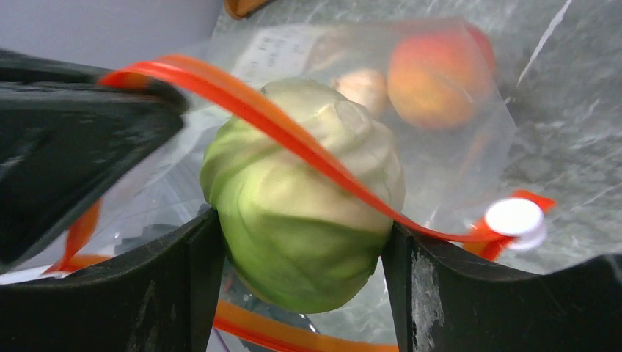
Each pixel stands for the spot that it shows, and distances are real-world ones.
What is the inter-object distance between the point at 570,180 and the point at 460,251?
20.7 centimetres

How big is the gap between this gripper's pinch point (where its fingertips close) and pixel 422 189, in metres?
0.17

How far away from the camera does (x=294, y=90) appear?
0.12 metres

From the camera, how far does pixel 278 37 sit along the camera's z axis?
44.1 cm

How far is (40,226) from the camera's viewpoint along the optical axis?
4.28 inches

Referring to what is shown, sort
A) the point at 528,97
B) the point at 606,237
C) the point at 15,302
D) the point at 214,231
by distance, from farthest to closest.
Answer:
1. the point at 528,97
2. the point at 606,237
3. the point at 214,231
4. the point at 15,302

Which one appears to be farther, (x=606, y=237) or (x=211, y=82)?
(x=606, y=237)

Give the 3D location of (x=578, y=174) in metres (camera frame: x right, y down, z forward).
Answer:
(0.191, 0.000, 0.230)

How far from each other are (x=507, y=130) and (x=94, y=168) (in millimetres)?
280

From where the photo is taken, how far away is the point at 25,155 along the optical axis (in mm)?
93

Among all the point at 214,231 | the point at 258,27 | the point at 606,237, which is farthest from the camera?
the point at 258,27

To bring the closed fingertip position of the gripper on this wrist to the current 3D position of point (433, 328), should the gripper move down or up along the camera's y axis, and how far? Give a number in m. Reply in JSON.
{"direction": "down", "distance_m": 0.018}

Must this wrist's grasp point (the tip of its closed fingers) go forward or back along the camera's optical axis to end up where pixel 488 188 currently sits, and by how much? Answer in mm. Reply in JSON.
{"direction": "forward", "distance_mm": 111}

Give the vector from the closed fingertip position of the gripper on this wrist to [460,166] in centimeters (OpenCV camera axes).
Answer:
(12.8, -2.5, 12.0)

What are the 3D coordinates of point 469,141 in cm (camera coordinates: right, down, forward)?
(12.9, -2.7, 26.7)

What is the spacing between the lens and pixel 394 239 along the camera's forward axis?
4.36 inches

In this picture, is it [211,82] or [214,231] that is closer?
[211,82]

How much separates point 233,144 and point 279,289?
0.180 feet

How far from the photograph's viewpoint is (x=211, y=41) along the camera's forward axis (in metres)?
0.58

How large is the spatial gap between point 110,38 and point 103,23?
23 millimetres

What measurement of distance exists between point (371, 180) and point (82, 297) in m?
0.08

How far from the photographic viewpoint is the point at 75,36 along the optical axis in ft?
1.53

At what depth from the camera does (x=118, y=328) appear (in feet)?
0.20

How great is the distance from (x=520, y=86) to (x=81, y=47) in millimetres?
580

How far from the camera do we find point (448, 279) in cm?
6.7

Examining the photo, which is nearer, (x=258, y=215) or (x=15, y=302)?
(x=15, y=302)

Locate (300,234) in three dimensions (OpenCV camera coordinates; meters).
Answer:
(-0.005, 0.019, 0.103)
